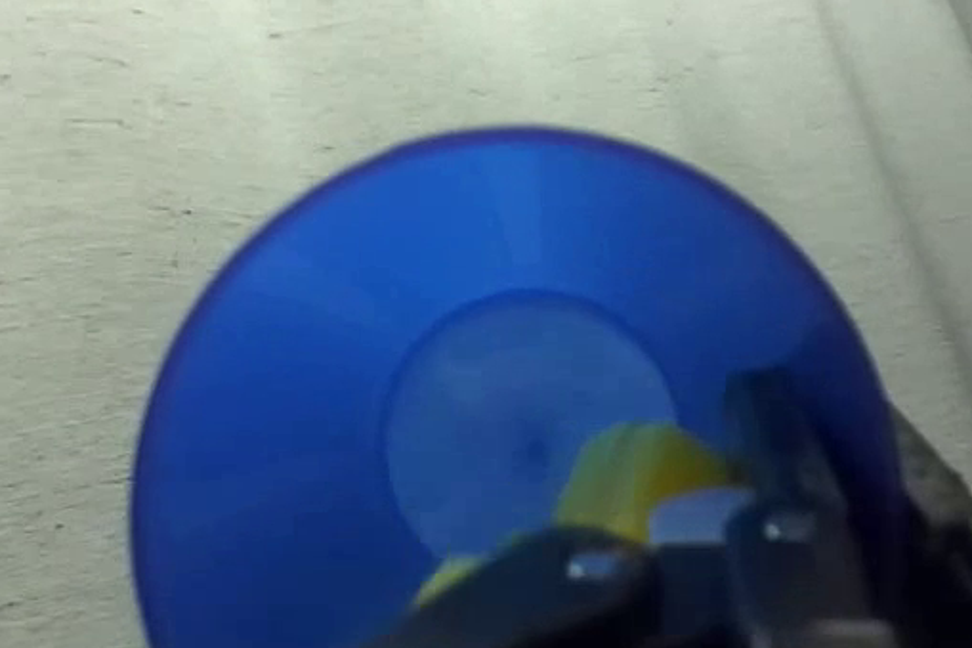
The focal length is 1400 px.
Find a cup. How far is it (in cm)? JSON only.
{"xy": [333, 360], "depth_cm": 17.1}
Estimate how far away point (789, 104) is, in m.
1.828
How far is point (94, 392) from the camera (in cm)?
117.2
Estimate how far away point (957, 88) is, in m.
2.062
